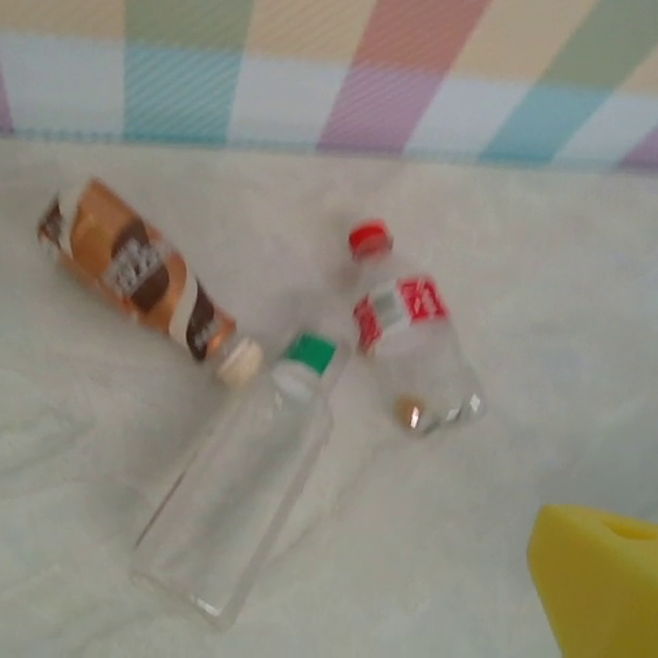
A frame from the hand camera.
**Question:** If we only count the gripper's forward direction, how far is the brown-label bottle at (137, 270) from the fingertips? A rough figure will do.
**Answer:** Around 24 cm forward.

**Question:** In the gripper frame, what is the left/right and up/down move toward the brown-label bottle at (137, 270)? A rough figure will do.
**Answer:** The sideways and vertical offset from the gripper's axis to the brown-label bottle at (137, 270) is 7 cm to the left and 4 cm down.

